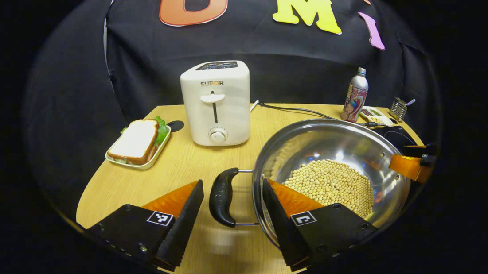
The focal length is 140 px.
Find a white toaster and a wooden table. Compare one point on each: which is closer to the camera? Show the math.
White toaster: pixel (216, 101), depth ~ 20.4 cm
Wooden table: pixel (184, 160), depth ~ 23.3 cm
Comparison: 20.4 < 23.3
Closer to the camera: white toaster
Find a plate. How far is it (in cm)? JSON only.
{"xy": [144, 166], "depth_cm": 19.6}
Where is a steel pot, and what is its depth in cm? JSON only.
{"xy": [330, 138], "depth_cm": 20.7}
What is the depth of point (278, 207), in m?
0.087
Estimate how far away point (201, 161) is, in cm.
23.4
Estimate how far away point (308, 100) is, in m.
0.542
